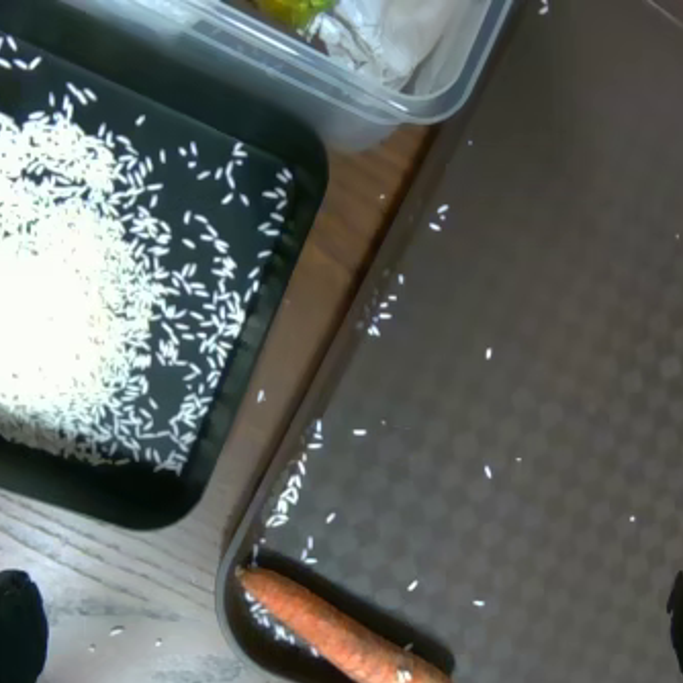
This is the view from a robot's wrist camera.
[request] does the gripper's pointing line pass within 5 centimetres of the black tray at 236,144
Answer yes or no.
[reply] no
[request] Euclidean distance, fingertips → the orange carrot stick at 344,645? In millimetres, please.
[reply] I'd put it at 247 millimetres.
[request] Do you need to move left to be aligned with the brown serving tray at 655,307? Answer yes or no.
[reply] no
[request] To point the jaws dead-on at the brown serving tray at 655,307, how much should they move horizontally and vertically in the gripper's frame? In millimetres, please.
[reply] Aligning the claw with the brown serving tray at 655,307 in the gripper's frame takes 166 millimetres to the right and 57 millimetres down.
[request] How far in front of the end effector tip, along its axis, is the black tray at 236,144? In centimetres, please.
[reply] Close to 25.5 centimetres.
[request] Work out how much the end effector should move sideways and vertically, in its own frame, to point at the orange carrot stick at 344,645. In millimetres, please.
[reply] Move the gripper 3 millimetres to the left and 189 millimetres down.
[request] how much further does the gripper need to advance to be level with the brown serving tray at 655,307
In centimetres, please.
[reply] Close to 26.9 centimetres.
